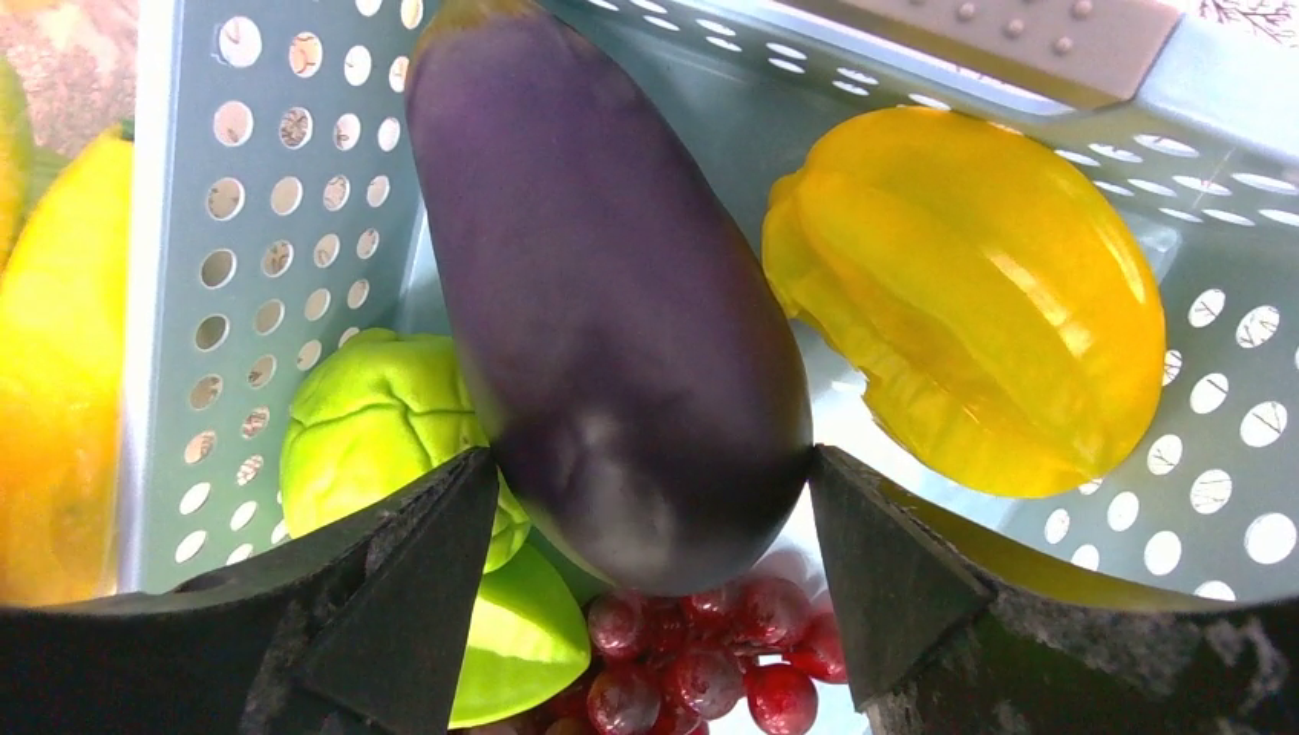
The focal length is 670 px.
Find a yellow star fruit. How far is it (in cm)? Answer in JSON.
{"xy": [981, 307], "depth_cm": 12.6}
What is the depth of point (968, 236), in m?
0.126
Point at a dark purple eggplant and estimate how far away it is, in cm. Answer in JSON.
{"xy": [613, 276], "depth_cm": 12.1}
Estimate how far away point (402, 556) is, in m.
0.094
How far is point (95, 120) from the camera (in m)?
0.211
